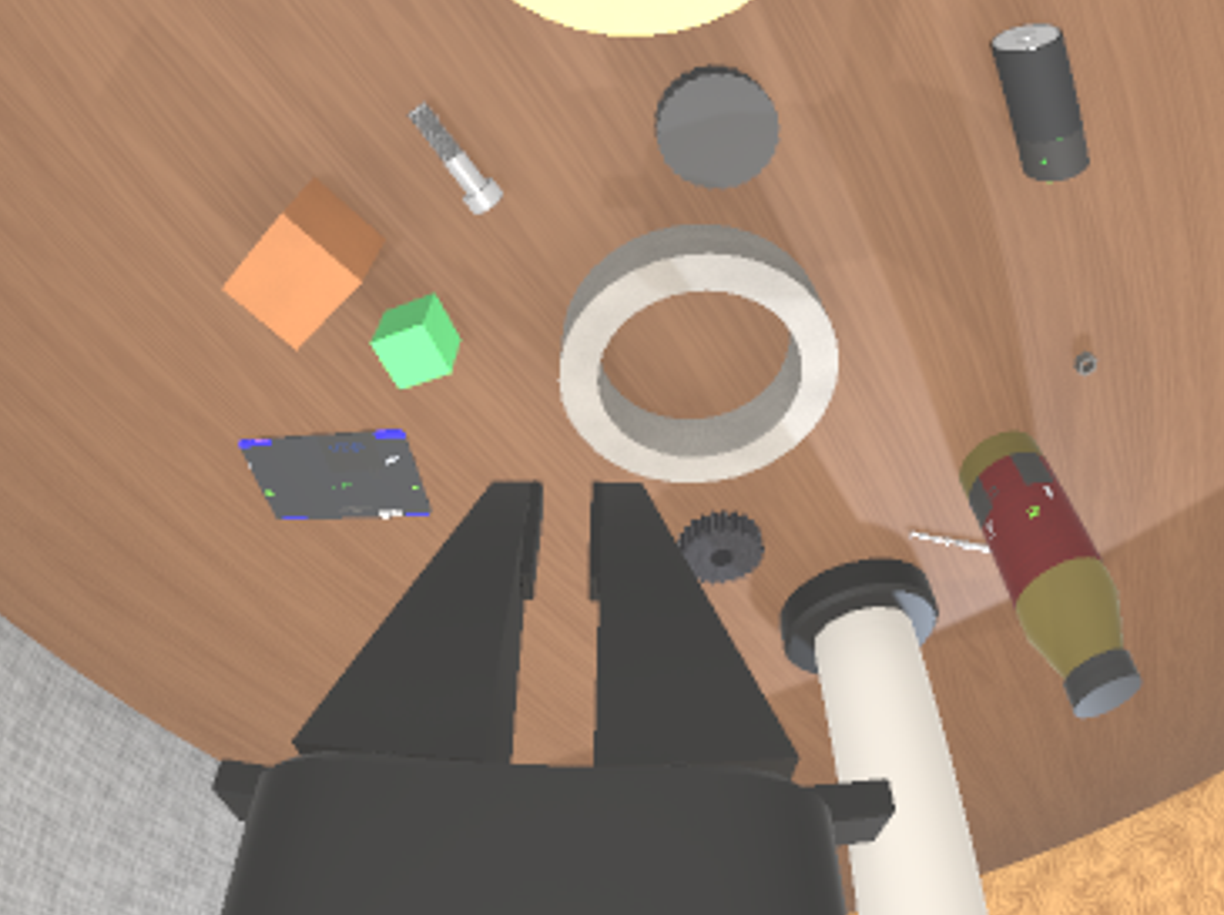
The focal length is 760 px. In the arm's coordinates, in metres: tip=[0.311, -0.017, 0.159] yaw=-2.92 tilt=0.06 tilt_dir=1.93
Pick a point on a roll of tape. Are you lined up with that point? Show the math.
Roll of tape: pixel (712, 437)
Spot straight below the gripper: (586, 211)
Gap right in the image ≈ 0.051 m
Gap up in the image ≈ -0.093 m
Image right, in the arm's axes = (cos(yaw), sin(yaw)) = (cos(-2.92), sin(-2.92)) = (-0.976, -0.220)
Image up, in the arm's axes = (-sin(yaw), cos(yaw)) = (0.220, -0.976)
Move = gap right × image right + gap up × image up = 0.051 × (-0.976, -0.220) + (-0.093) × (0.220, -0.976) = (-0.070, 0.080) m
New position = tip + move = (0.311, -0.017) + (-0.070, 0.080) = (0.241, 0.063) m
Length of the move = √((-0.070)² + 0.080²) = 0.106 m
Lined up (within 0.02 m)? 0.106 ≥ 0.02, so no
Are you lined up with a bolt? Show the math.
Bolt: pixel (457, 162)
Spot straight below the gripper: (586, 211)
Gap right in the image ≈ -0.042 m
Gap up in the image ≈ 0.023 m
Image right, in the arm's axes = (cos(yaw), sin(yaw)) = (cos(-2.92), sin(-2.92)) = (-0.976, -0.220)
Image up, in the arm's axes = (-sin(yaw), cos(yaw)) = (0.220, -0.976)
Move = gap right × image right + gap up × image up = -0.042 × (-0.976, -0.220) + 0.023 × (0.220, -0.976) = (0.046, -0.013) m
New position = tip + move = (0.311, -0.017) + (0.046, -0.013) = (0.357, -0.030) m
Length of the move = √(0.046² + (-0.013)²) = 0.048 m
Lined up (within 0.02 m)? 0.048 ≥ 0.02, so no
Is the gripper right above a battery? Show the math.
Battery: pixel (1041, 102)
Spot straight below the gripper: (586, 211)
Gap right in the image ≈ 0.149 m
Gap up in the image ≈ 0.058 m
Image right, in the arm's axes = (cos(yaw), sin(yaw)) = (cos(-2.92), sin(-2.92)) = (-0.976, -0.220)
Image up, in the arm's axes = (-sin(yaw), cos(yaw)) = (0.220, -0.976)
Move = gap right × image right + gap up × image up = 0.149 × (-0.976, -0.220) + 0.058 × (0.220, -0.976) = (-0.133, -0.089) m
New position = tip + move = (0.311, -0.017) + (-0.133, -0.089) = (0.178, -0.106) m
Length of the move = √((-0.133)² + (-0.089)²) = 0.160 m
Lined up (within 0.02 m)? 0.160 ≥ 0.02, so no
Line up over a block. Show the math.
Block: pixel (417, 343)
Spot straight below the gripper: (586, 211)
Gap right in the image ≈ -0.061 m
Gap up in the image ≈ -0.040 m
Image right, in the arm's axes = (cos(yaw), sin(yaw)) = (cos(-2.92), sin(-2.92)) = (-0.976, -0.220)
Image up, in the arm's axes = (-sin(yaw), cos(yaw)) = (0.220, -0.976)
Move = gap right × image right + gap up × image up = -0.061 × (-0.976, -0.220) + (-0.040) × (0.220, -0.976) = (0.051, 0.052) m
New position = tip + move = (0.311, -0.017) + (0.051, 0.052) = (0.362, 0.035) m
Length of the move = √(0.051² + 0.052²) = 0.073 m
Lined up before moving (within 0.02 m)? 0.073 ≥ 0.02, so no
